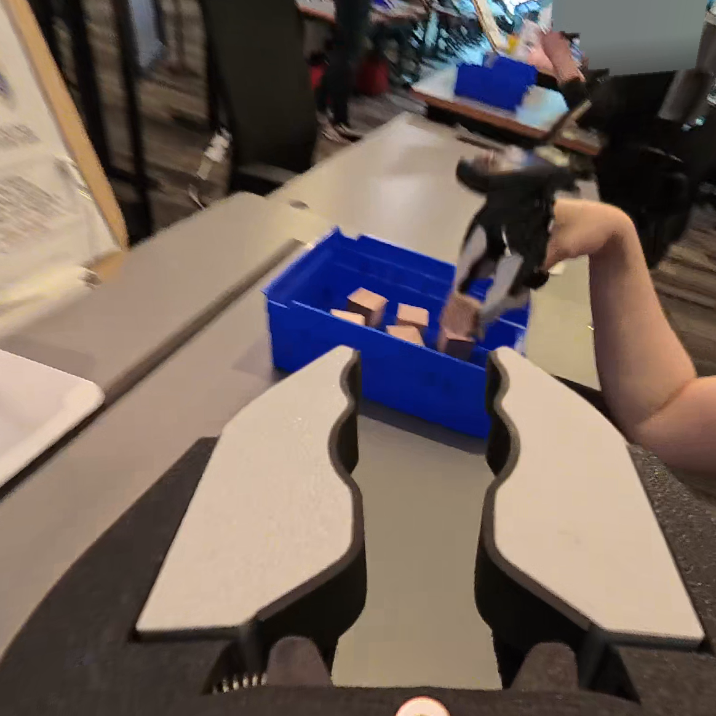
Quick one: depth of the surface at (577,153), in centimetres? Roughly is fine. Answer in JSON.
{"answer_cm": 181}
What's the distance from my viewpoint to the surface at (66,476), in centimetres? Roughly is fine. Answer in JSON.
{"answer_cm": 45}
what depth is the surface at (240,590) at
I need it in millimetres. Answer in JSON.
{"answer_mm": 68}
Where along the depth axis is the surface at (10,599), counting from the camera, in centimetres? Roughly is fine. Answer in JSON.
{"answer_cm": 36}
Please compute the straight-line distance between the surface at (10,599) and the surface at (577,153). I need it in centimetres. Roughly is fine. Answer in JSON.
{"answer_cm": 203}
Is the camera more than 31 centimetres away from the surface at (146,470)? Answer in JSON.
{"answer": true}
